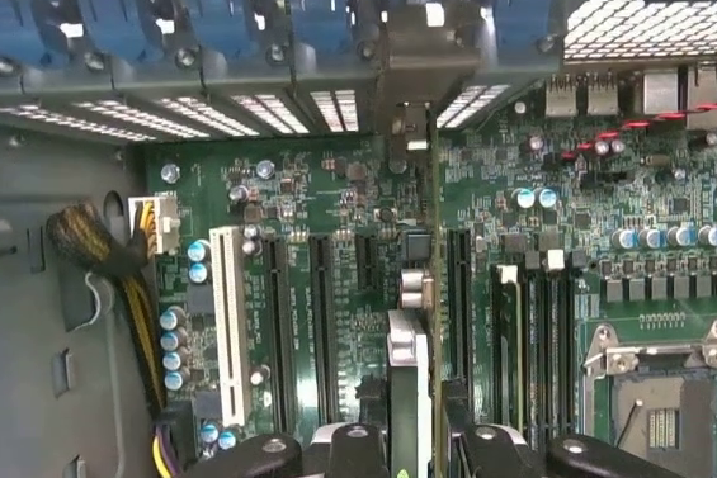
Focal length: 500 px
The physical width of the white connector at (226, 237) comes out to 1.3 centimeters.
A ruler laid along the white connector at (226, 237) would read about 8.5 centimeters.
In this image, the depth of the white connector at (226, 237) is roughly 20.9 centimeters.
